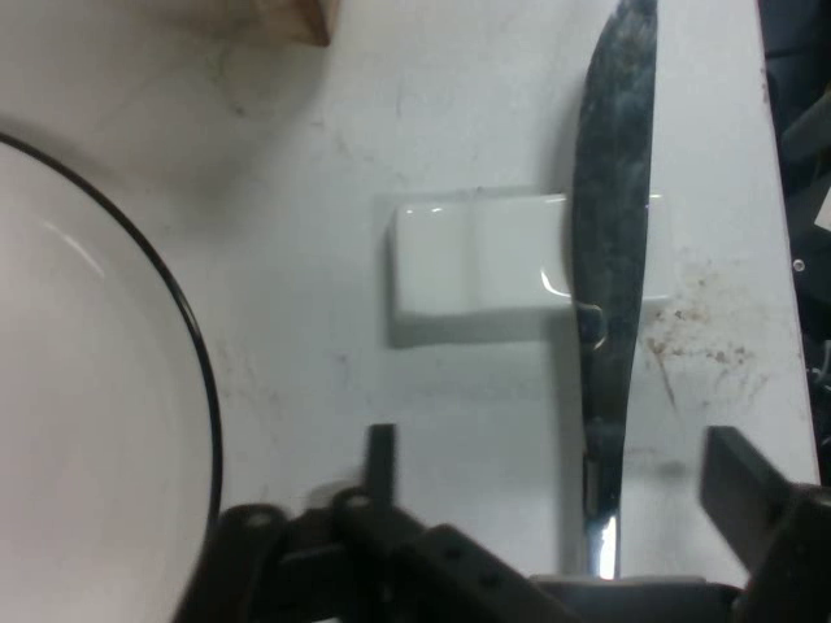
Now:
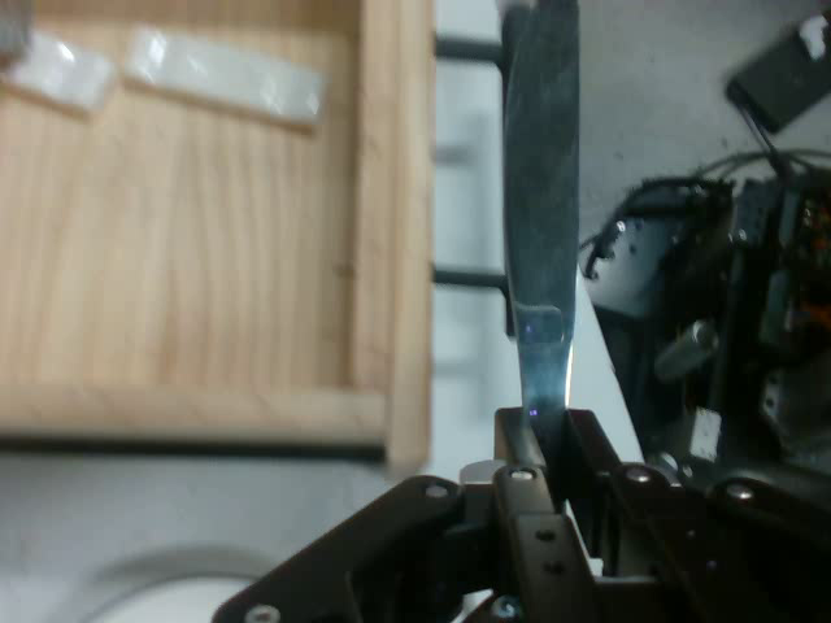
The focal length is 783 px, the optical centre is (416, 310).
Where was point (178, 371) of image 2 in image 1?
out of view
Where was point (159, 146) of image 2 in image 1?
out of view
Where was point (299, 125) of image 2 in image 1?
out of view
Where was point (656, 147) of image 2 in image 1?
out of view
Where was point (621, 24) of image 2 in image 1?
out of view
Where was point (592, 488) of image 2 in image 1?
on the gripper
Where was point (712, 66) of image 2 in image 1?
out of view
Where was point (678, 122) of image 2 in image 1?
out of view
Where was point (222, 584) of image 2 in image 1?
out of view
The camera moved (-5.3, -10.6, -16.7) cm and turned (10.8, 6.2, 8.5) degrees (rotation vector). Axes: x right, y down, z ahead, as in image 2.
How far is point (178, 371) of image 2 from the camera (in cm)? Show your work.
In image 1: out of view, so can't triangulate
Estimated depth ≈ 40.2 cm
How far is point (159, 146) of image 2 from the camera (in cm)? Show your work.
In image 1: out of view, so can't triangulate
Estimated depth ≈ 44.7 cm
